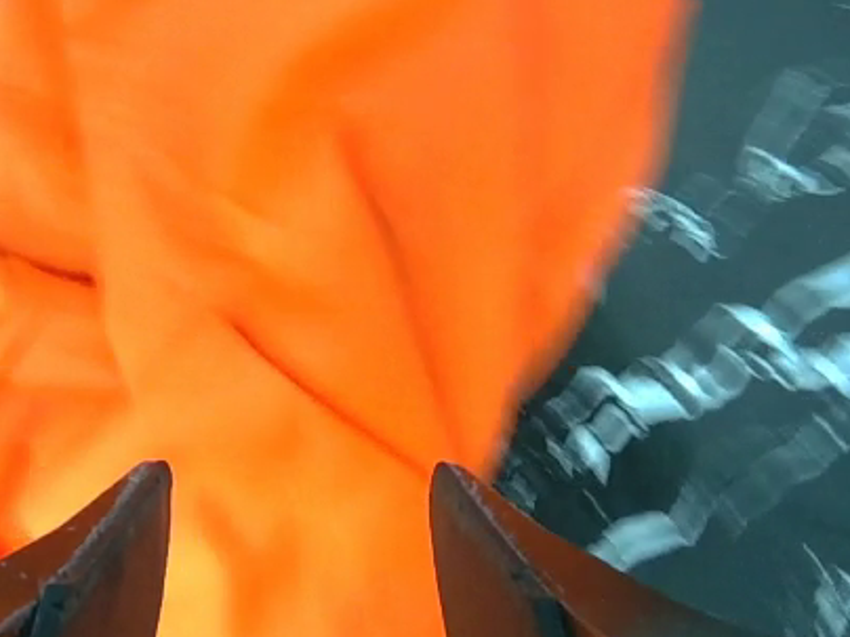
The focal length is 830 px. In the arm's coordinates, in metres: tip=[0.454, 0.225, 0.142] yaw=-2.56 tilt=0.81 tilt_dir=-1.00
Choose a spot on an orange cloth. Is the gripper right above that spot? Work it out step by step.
Orange cloth: pixel (287, 150)
Where the gripper would land: (299, 421)
Gap right in the image ≈ -0.003 m
Gap up in the image ≈ 0.080 m
Image right, in the arm's axes = (cos(yaw), sin(yaw)) = (cos(-2.56), sin(-2.56)) = (-0.836, -0.549)
Image up, in the arm's axes = (-sin(yaw), cos(yaw)) = (0.549, -0.836)
Move = gap right × image right + gap up × image up = -0.003 × (-0.836, -0.549) + 0.080 × (0.549, -0.836) = (0.046, -0.065) m
Goal = tip + move = (0.454, 0.225) + (0.046, -0.065) = (0.500, 0.160) m
Distance to move = √(0.046² + (-0.065)²) = 0.080 m
Lined up (within 0.02 m)? 0.080 ≥ 0.02, so no
